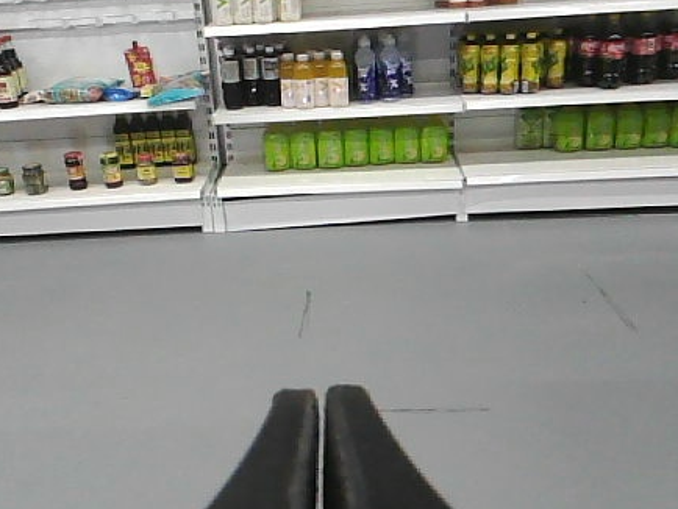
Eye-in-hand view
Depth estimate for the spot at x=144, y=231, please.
around 291 cm

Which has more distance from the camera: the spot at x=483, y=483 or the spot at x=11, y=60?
the spot at x=11, y=60

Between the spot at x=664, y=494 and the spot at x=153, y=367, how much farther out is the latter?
around 53 cm

